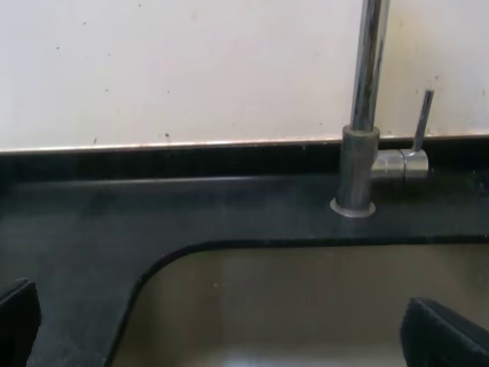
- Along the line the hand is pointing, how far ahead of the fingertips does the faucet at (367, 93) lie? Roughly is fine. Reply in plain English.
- 0.29 m ahead.
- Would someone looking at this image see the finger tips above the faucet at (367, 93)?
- No.
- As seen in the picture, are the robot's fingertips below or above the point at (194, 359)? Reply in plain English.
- The robot's fingertips appear above the point at (194, 359) in the picture.
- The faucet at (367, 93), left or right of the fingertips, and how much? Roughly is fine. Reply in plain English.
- It's 0.14 m right.
